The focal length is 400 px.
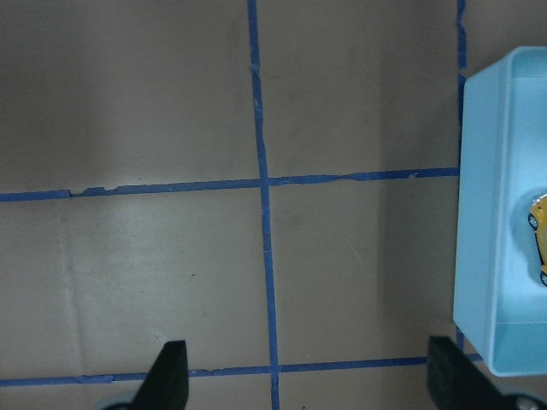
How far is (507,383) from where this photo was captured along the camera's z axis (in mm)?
516

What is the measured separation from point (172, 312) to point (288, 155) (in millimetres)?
240

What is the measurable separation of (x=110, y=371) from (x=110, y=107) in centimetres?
33.0

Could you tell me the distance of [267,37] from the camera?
44.6 cm

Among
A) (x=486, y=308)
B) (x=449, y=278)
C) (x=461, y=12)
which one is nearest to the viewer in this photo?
(x=486, y=308)

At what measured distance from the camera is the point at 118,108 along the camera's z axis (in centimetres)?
45.7

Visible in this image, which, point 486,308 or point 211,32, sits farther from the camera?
point 211,32

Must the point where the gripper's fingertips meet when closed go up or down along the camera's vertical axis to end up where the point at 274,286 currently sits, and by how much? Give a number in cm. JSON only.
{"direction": "down", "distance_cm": 4.3}

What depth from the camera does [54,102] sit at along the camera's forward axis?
455 millimetres

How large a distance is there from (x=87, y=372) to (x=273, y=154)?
36.5 centimetres

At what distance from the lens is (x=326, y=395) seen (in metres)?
0.512

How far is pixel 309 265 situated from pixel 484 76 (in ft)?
0.919

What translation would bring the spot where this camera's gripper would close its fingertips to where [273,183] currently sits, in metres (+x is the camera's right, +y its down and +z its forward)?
(-0.014, -0.084, 0.311)

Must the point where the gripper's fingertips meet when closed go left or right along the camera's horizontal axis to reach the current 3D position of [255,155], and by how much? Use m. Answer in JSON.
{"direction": "left", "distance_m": 0.034}

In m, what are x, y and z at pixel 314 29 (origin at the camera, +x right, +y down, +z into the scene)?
(0.043, -0.197, 0.445)

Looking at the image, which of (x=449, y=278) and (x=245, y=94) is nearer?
(x=245, y=94)

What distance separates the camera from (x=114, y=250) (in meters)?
0.482

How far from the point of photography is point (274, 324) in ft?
1.631

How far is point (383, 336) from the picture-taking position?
1.642ft

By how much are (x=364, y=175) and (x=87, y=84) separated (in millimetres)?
336

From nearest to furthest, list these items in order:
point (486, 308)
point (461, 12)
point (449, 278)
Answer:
1. point (486, 308)
2. point (461, 12)
3. point (449, 278)

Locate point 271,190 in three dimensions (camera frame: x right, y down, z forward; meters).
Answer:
(-0.005, -0.017, 0.472)

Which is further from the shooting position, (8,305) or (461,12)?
(8,305)

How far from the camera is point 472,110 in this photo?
0.438 metres

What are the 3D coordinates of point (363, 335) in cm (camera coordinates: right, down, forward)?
(11.1, 16.4, 50.0)

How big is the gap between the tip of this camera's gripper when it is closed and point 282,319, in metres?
0.347

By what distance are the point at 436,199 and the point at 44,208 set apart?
46.7 cm
